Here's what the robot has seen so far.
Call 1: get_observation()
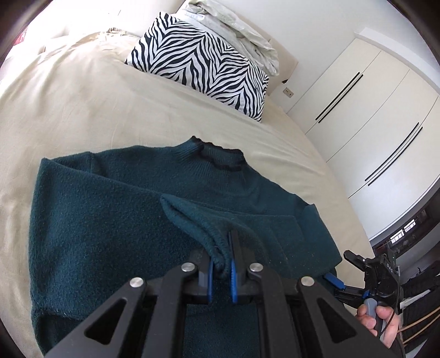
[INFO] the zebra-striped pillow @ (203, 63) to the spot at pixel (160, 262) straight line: 0.595 meters
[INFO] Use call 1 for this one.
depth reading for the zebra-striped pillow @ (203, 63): 0.459 meters
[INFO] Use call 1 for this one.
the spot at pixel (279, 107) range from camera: 1.286 meters
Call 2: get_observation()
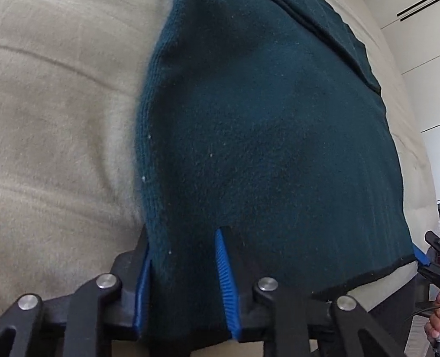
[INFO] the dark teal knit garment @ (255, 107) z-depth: 0.171 meters
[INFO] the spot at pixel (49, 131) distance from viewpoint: 0.083 meters
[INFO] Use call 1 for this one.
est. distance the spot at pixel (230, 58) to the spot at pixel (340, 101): 1.793 meters
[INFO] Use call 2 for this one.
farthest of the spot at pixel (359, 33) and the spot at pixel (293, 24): the spot at pixel (359, 33)
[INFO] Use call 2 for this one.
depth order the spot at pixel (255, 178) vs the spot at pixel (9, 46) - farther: the spot at pixel (255, 178)
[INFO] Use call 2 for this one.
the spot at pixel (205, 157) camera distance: 0.133 meters
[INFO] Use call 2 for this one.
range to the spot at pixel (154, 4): 0.133 meters
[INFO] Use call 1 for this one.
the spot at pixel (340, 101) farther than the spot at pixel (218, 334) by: 1.325 meters
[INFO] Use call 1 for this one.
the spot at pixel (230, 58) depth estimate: 0.501 meters
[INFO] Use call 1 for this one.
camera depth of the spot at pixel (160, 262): 0.133 meters
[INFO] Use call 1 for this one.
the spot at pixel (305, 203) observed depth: 0.355 meters
